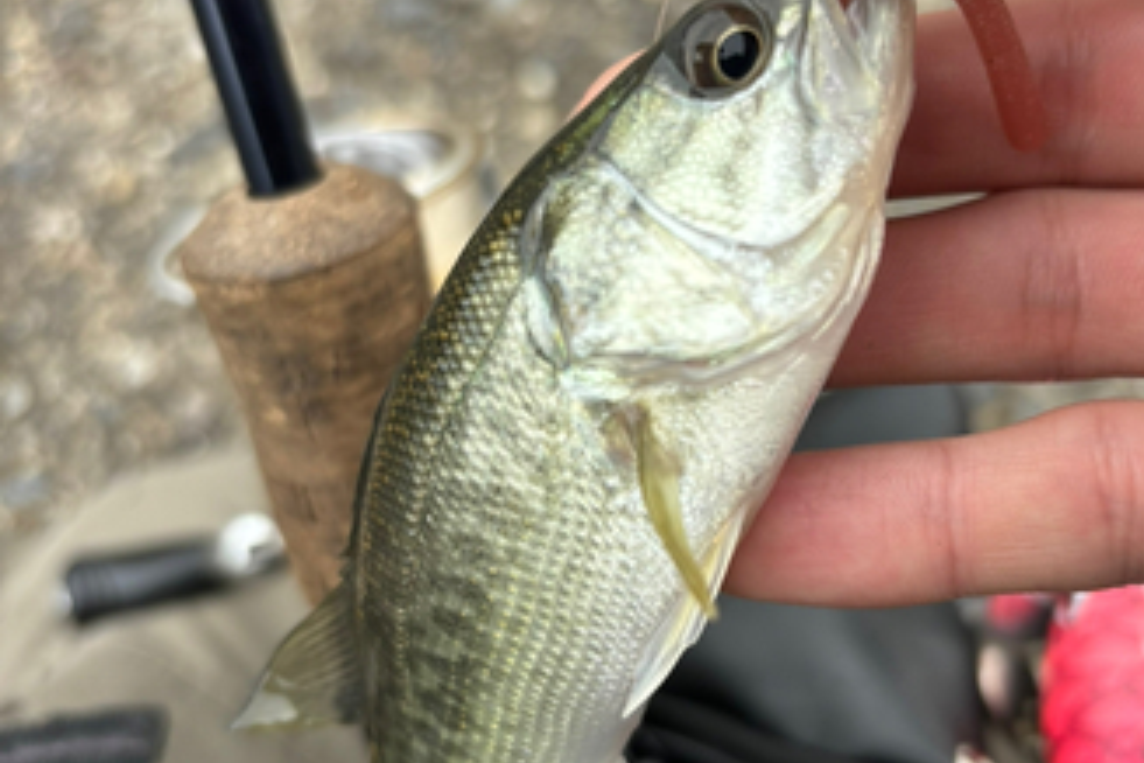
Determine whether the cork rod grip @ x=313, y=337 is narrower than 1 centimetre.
no
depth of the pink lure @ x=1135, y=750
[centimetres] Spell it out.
twenty-three centimetres
